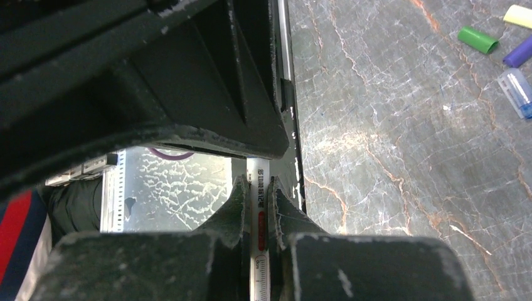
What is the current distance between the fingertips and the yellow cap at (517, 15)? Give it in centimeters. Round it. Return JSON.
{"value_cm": 26}

